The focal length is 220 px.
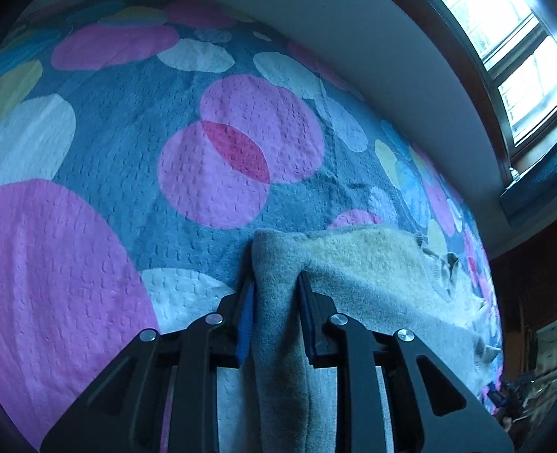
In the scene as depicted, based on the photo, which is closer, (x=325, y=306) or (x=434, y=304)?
(x=325, y=306)

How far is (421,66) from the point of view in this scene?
0.309 meters

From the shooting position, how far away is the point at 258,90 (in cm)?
18.9

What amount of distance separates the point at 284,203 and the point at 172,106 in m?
0.111

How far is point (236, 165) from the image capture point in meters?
0.140

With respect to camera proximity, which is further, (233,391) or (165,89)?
(165,89)

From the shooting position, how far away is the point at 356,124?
0.886 feet

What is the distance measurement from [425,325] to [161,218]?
25.3cm

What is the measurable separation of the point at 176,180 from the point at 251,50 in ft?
0.763

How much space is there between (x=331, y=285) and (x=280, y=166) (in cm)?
9.4

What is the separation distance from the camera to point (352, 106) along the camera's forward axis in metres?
0.297

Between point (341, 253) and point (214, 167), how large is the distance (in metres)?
0.103

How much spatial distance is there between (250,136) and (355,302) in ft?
0.465

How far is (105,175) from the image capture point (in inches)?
3.54

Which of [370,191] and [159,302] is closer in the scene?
[159,302]

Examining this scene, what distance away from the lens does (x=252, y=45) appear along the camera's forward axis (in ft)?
0.752

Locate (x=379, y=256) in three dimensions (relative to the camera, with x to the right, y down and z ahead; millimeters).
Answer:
(86, 26, 172)

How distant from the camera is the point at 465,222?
487 millimetres

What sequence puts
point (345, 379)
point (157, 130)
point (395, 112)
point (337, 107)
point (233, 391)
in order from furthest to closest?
point (395, 112), point (337, 107), point (157, 130), point (233, 391), point (345, 379)

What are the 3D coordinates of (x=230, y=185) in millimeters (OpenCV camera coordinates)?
(-29, -25, 132)

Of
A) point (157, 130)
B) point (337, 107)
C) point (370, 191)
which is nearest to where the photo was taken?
point (157, 130)

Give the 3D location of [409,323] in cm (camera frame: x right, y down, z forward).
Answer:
(12.0, 8.8, 16.0)

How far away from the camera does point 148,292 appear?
8.4 centimetres
